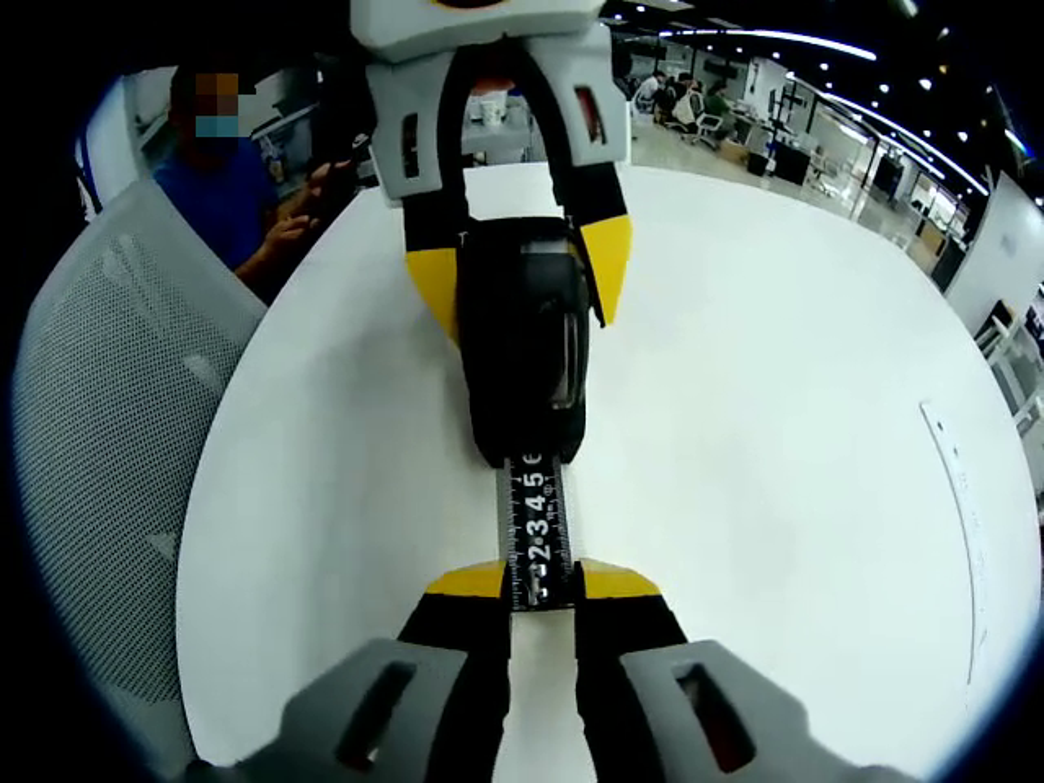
(1) What's the depth of the tape measure in this frame (inches)? Format: JSON
Solution: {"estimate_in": 4.9}
(2) How wide is the tape measure, so I know how far to open the claw (inches)? Format: JSON
Solution: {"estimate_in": 0.9}
